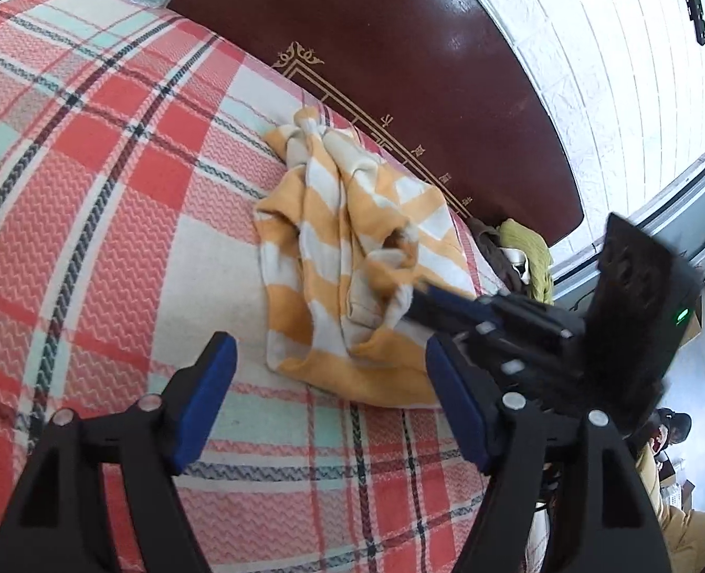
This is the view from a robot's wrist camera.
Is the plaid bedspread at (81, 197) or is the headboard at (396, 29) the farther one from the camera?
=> The headboard.
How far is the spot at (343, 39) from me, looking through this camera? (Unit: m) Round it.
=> ~0.32 m.
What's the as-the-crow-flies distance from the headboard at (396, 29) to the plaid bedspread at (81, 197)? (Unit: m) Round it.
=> ~0.40 m.
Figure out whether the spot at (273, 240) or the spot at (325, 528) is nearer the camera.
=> The spot at (325, 528).
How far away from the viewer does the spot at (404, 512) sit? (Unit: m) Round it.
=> ~0.16 m.
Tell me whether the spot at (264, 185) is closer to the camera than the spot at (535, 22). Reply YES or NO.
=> YES.
